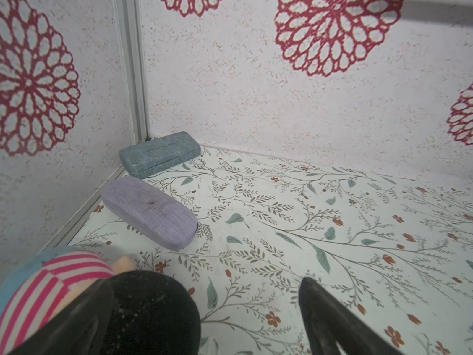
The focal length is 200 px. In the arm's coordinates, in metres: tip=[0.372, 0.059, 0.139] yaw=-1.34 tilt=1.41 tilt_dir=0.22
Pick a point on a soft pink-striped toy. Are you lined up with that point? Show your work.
Soft pink-striped toy: pixel (41, 285)
Spot straight below the gripper: below the picture
Error right in the picture ~ -0.130 m
Error up in the picture ~ 0.033 m
Picture right, in the arm's axes = (cos(yaw), sin(yaw)) = (cos(-1.34), sin(-1.34)) = (0.229, -0.973)
Picture up, in the arm's axes = (-sin(yaw), cos(yaw)) = (0.973, 0.229)
Move = error right * picture right + error up * picture up = -0.130 * (0.229, -0.973) + 0.033 * (0.973, 0.229) = (0.002, 0.134) m
Goal = tip + move = (0.372, 0.059) + (0.002, 0.134) = (0.374, 0.193) m
Length of the move = sqrt(0.002**2 + 0.134**2) = 0.134 m
Lined up (within 0.02 m)? 0.134 >= 0.02, so no
